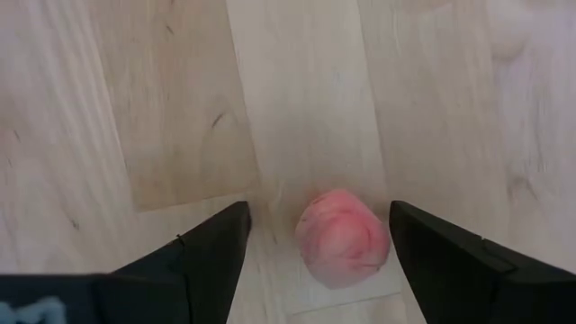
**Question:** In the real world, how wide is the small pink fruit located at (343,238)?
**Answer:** 30 mm

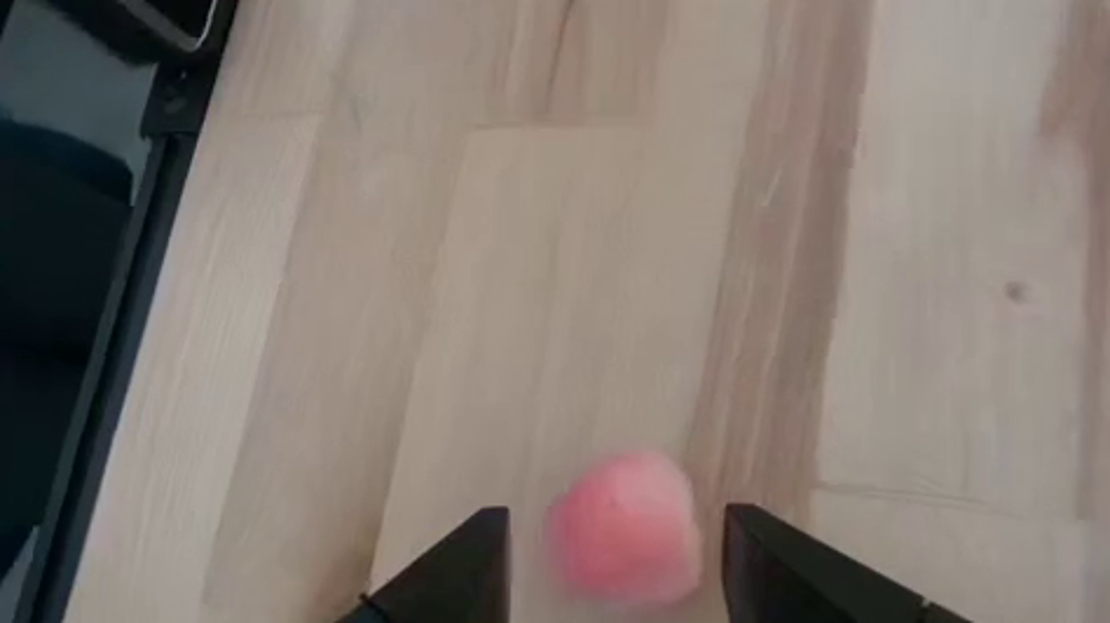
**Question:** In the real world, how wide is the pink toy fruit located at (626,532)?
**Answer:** 31 mm

